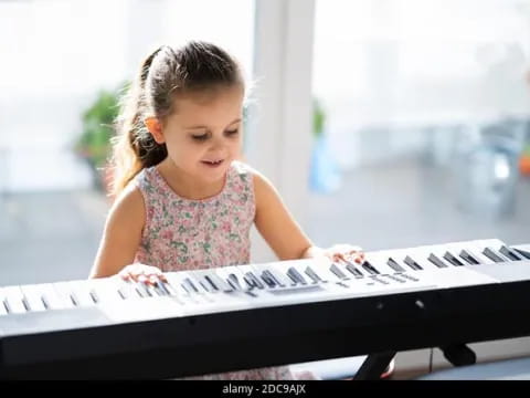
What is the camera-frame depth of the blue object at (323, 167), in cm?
377.1
